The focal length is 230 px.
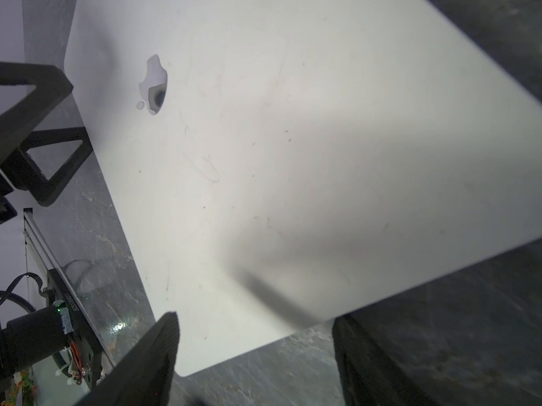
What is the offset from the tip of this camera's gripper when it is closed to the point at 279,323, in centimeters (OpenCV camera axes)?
(1.1, 0.7, 1.8)

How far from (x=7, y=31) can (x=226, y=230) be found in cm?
53.6

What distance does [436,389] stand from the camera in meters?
0.087

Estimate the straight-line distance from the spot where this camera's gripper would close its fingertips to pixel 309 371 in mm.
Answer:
40

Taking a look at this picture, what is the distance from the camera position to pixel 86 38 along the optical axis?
17.8 cm

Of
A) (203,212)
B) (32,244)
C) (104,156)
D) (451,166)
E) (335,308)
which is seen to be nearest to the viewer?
(451,166)

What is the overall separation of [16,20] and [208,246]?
1.744 feet

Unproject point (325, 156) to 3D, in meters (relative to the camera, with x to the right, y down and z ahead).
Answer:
(0.020, -0.016, 0.086)

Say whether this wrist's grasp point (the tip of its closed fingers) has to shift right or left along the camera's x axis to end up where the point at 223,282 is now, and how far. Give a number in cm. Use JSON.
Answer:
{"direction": "left", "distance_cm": 2.0}

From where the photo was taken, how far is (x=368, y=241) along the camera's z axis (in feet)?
0.286

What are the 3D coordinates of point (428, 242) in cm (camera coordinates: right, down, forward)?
(5.1, 1.2, 7.9)

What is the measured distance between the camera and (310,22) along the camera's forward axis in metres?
0.081

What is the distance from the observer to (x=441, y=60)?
67 millimetres

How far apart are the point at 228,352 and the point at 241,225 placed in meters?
0.077

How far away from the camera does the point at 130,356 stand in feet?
0.227

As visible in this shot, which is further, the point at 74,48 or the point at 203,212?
the point at 74,48

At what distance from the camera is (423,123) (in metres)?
0.071

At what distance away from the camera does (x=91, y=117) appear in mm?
191

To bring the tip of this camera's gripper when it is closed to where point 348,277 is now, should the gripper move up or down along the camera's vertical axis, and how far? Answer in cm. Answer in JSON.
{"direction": "up", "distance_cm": 2.1}

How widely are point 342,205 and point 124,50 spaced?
6.84 inches

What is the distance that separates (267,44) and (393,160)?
0.209 feet

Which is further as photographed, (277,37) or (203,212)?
(203,212)

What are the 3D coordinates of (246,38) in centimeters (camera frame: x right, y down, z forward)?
(-1.1, -6.6, 9.5)

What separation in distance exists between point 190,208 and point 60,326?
13.53 inches

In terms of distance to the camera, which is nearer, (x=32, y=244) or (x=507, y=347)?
(x=507, y=347)

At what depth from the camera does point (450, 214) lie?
75mm

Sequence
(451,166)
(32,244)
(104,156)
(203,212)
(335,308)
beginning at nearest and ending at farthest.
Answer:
(451,166), (335,308), (203,212), (104,156), (32,244)
